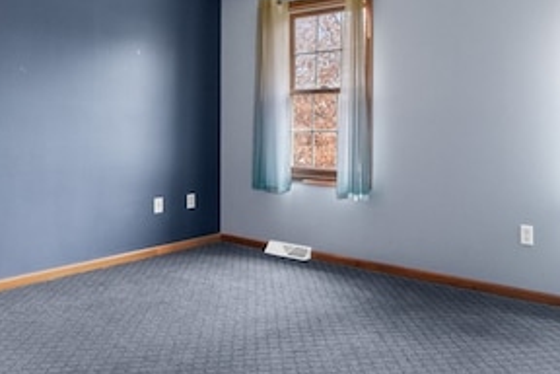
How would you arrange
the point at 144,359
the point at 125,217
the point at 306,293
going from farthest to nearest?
the point at 125,217 → the point at 306,293 → the point at 144,359

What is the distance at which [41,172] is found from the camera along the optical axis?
13.5 ft

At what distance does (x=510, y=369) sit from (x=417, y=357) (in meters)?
0.42

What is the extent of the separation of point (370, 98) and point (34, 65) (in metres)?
2.36

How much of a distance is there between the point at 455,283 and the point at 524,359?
114 centimetres

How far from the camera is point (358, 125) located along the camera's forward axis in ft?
12.8

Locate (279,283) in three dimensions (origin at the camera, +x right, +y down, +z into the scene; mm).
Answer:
(30, 642, 3818)

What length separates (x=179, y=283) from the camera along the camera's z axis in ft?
12.8

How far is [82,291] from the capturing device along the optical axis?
3836 mm

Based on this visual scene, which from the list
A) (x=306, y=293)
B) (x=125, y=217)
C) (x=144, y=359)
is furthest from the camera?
(x=125, y=217)

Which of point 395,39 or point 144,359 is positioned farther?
point 395,39

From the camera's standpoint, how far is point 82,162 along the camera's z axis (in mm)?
4307

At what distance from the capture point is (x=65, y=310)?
136 inches

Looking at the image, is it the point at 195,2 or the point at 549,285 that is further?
the point at 195,2

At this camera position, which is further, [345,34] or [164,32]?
[164,32]

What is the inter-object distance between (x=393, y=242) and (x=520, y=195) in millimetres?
1044

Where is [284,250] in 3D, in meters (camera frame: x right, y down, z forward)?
(0.08, 0.51, 4.58)

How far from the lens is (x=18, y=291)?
12.8 feet

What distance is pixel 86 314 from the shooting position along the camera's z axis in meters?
3.37

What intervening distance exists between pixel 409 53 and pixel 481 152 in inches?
35.6

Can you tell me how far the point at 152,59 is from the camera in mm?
4634

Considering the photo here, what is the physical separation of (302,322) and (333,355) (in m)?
0.46

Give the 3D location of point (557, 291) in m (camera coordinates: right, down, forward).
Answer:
(1.68, 0.63, 3.05)
